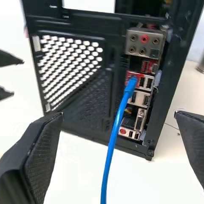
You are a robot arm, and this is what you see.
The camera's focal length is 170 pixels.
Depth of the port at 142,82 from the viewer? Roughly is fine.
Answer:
In this image, the depth of the port at 142,82 is roughly 19 cm.
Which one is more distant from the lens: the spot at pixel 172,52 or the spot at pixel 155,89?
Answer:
Seen from the camera, of the spot at pixel 172,52 and the spot at pixel 155,89 the further one is the spot at pixel 155,89.
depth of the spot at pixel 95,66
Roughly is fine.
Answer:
In this image, the depth of the spot at pixel 95,66 is roughly 20 cm.
